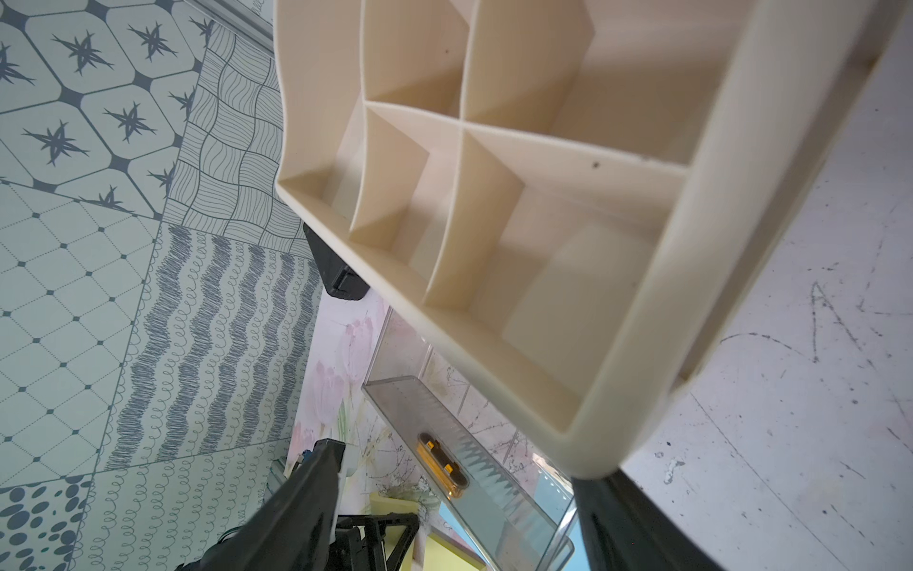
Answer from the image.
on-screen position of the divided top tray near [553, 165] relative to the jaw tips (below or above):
above
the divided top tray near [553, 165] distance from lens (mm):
77
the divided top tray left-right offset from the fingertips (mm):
right 24
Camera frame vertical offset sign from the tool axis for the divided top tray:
up
